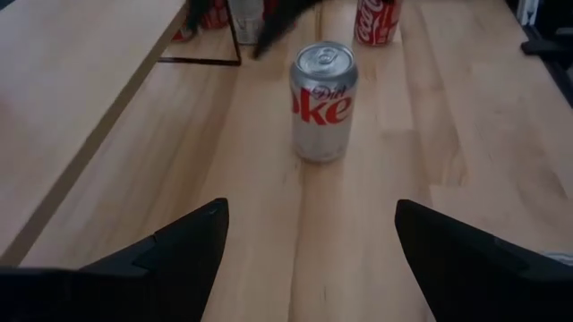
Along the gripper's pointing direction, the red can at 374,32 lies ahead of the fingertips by 387 mm.
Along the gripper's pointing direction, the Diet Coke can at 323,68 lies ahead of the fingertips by 169 mm.
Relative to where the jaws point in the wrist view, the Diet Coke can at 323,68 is 47 mm up.
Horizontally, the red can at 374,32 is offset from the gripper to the right.
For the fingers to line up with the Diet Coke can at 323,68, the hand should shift 20 mm right.
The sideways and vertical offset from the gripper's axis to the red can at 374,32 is 120 mm right and 93 mm up.
